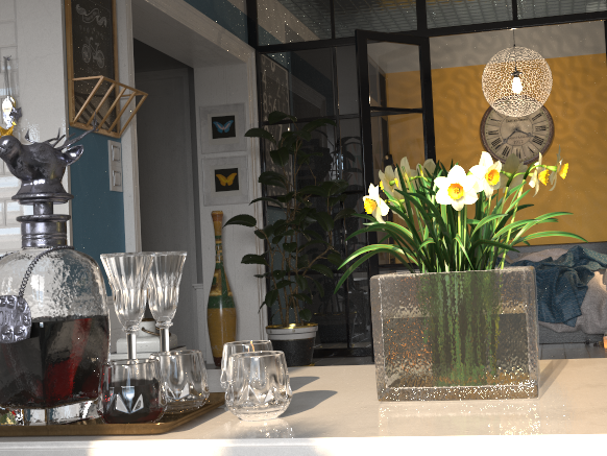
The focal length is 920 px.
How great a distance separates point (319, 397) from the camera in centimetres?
136

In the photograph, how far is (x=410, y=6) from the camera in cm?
677

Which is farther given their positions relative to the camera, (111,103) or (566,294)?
(566,294)

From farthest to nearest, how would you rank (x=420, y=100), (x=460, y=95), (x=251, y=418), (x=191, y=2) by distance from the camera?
1. (x=460, y=95)
2. (x=420, y=100)
3. (x=191, y=2)
4. (x=251, y=418)

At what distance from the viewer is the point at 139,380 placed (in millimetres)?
1151

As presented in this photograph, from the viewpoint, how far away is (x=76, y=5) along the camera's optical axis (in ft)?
14.8

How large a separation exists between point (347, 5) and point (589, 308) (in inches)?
114

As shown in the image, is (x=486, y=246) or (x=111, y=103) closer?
(x=486, y=246)

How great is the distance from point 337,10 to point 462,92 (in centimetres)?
275

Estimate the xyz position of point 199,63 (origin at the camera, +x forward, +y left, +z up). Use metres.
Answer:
(6.87, 0.76, 1.22)

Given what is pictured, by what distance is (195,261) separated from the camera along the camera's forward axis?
731cm

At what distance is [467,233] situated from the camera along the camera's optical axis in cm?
131

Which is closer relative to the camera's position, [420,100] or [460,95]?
[420,100]

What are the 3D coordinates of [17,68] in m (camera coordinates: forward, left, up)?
(4.42, 1.34, 0.75)

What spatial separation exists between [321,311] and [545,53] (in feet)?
13.0

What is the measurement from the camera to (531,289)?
120 centimetres

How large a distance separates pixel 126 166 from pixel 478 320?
3.88 m

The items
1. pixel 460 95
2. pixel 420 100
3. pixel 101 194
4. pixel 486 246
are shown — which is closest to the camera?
pixel 486 246

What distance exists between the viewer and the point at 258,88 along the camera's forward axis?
7053 millimetres

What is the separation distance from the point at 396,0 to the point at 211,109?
5.27 feet

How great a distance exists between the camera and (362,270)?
681cm

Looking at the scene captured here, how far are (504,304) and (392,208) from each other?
212 mm

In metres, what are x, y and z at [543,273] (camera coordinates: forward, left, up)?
(7.07, -1.87, -0.36)
